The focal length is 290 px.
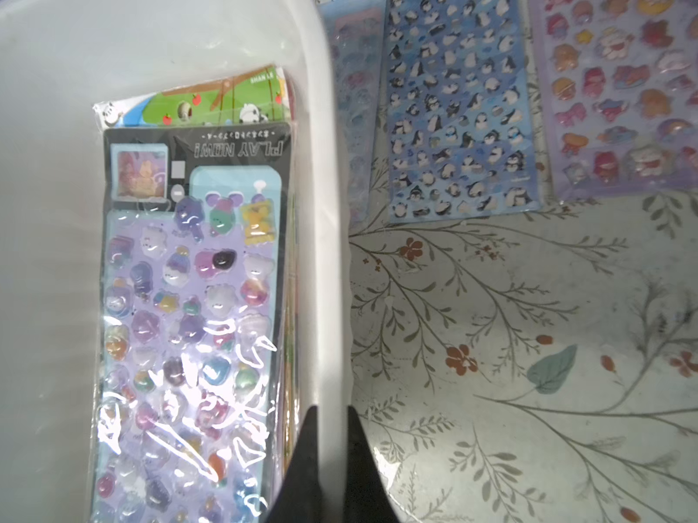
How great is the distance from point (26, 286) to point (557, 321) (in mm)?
269

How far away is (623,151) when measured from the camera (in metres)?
0.18

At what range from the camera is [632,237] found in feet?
0.59

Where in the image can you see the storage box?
(323, 227)

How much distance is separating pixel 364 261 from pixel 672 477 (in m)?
0.20

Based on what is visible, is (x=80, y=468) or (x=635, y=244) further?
(x=635, y=244)

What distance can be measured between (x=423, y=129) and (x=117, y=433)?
24.7 cm

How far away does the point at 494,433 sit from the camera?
18.6 centimetres

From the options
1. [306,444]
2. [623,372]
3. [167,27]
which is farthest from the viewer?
[623,372]

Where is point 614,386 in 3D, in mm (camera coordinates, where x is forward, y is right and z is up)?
(173, 148, -65)

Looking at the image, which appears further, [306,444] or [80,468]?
[80,468]

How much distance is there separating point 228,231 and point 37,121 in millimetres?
88

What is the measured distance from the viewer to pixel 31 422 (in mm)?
114

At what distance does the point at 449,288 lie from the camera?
0.672 feet

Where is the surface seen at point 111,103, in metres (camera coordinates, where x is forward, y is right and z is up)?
(0.121, -0.104, 0.064)

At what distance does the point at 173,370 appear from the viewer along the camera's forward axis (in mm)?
116

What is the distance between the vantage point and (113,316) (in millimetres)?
123

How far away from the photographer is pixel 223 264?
0.11 m
